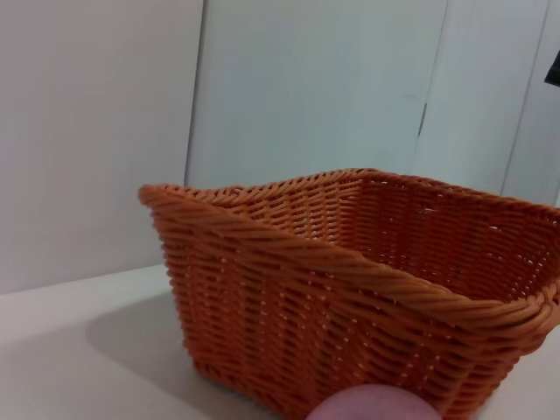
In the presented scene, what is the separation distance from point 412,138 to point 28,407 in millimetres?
556

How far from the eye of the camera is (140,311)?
0.383 meters

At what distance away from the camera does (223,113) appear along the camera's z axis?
0.461m

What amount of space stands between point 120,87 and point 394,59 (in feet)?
1.118

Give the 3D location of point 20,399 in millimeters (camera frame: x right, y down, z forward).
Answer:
(-128, 95, 273)

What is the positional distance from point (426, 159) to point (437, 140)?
0.107 feet

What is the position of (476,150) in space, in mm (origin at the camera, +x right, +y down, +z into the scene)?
(318, -98, 845)

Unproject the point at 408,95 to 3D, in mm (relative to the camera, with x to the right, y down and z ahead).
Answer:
(164, -143, 655)

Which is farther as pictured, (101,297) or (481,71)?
(481,71)

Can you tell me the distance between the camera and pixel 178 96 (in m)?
0.431

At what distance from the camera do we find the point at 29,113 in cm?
35.5

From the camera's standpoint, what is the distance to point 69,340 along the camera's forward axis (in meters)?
0.333

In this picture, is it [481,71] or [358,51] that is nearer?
[358,51]

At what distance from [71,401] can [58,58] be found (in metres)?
0.219

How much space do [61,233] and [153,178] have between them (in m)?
0.083

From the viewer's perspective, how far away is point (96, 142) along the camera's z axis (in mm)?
395

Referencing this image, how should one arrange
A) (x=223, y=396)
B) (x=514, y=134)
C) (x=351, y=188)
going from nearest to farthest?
(x=223, y=396) < (x=351, y=188) < (x=514, y=134)

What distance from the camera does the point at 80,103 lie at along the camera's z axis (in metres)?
0.378

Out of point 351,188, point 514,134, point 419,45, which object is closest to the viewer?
point 351,188

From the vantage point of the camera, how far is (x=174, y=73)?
42.2 cm

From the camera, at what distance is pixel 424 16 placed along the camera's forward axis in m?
0.627

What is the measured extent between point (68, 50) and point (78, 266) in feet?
0.529
